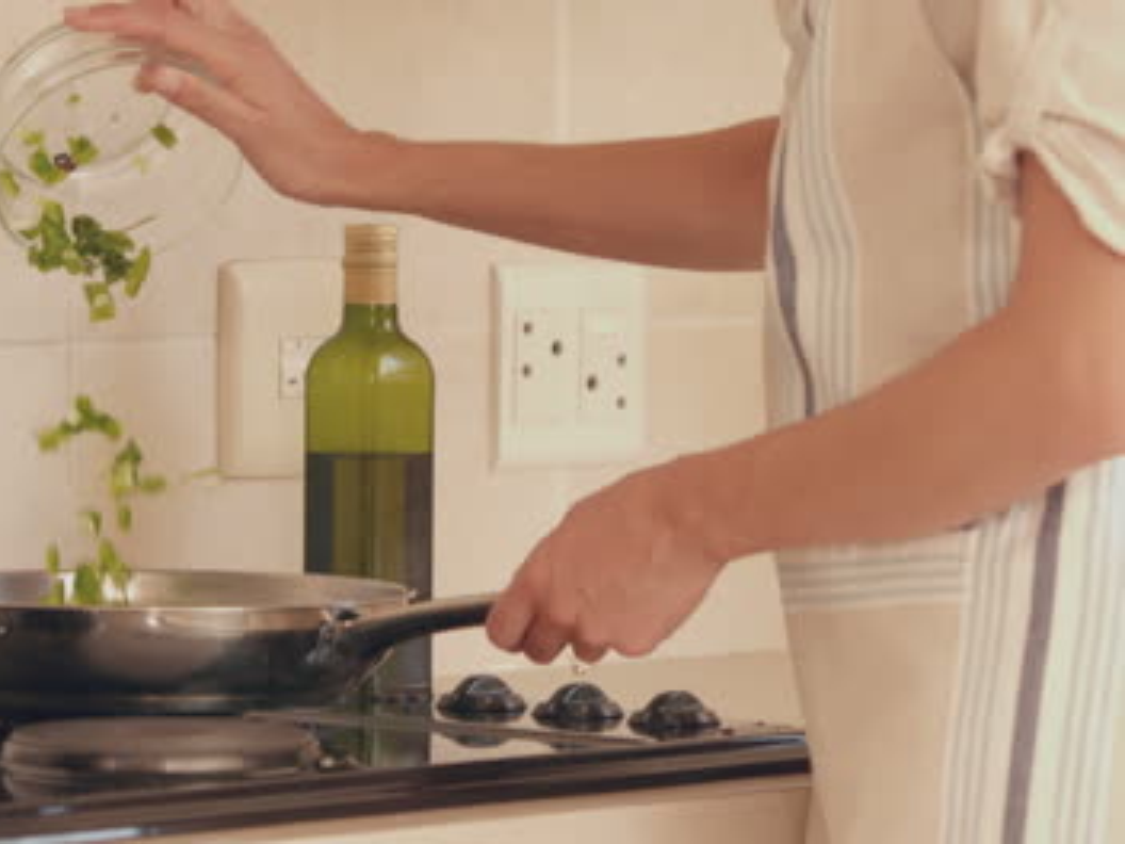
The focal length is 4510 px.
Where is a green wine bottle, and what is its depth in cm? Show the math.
Pixel: (375, 449)
Endpoints: (362, 225), (388, 698)
Span in pixels = √((388 - 362)² + (698 - 225)²) = 474 px
Physical span ≈ 30.3 cm
Distance = focal length · physical span / span in pixels = 4510 · 30.3 / 474 = 288.3 cm
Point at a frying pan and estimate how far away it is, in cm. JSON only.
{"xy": [180, 640], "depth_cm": 258.6}
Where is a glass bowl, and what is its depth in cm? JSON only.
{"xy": [100, 142], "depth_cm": 283.0}
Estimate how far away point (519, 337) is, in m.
3.12
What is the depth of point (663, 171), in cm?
277.2
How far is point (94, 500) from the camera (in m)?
2.91
